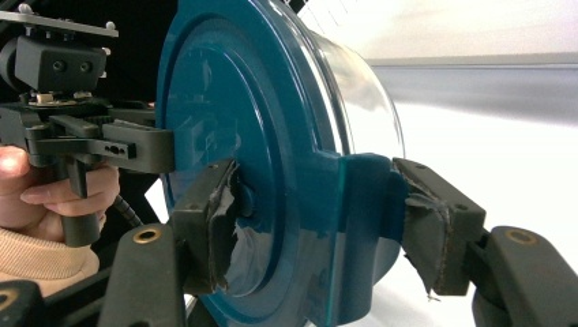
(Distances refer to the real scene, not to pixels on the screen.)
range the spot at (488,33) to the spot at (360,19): 18.1 cm
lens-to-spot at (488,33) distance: 24.3 cm
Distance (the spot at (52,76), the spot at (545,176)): 31.4 cm
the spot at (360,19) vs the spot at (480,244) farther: the spot at (360,19)
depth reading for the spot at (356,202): 6.6 cm
